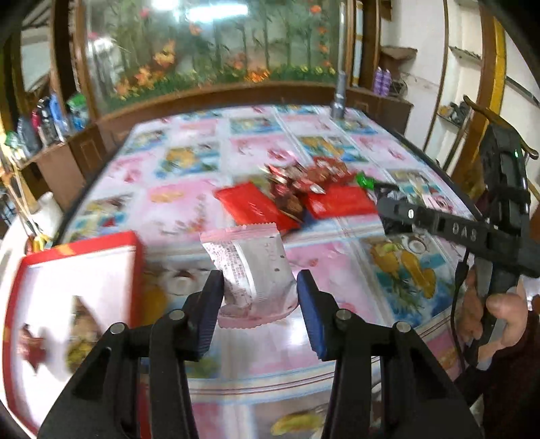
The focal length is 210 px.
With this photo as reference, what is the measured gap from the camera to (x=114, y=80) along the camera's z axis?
0.868m

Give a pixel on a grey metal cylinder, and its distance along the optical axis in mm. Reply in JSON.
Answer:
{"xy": [338, 101], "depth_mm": 514}

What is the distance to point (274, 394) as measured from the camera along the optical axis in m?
0.116

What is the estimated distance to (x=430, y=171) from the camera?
0.355 meters

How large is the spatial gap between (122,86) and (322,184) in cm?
143.4

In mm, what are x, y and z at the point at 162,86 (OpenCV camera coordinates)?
(-614, -851, 1013)

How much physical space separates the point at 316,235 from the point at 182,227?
16.7cm

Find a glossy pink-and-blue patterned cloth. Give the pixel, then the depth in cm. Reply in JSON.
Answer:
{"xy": [189, 162], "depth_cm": 36.5}

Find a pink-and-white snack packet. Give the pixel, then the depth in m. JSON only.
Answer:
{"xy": [250, 267], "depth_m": 0.109}

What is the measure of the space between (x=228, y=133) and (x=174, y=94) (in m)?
0.949

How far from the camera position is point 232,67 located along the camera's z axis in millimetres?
1063

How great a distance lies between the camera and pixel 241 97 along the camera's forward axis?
1.143 meters

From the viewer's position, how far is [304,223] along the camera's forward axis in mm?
252

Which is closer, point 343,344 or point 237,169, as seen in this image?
point 343,344

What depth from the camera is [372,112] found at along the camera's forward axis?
4.062ft

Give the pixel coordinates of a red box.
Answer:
(78, 243)

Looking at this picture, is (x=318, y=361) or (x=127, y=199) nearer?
(x=318, y=361)

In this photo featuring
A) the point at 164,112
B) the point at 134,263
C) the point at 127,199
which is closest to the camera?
the point at 134,263

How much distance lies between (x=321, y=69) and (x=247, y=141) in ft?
4.111

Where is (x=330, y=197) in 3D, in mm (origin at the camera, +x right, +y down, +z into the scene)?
(93, -32, 261)

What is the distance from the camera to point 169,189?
0.309 meters
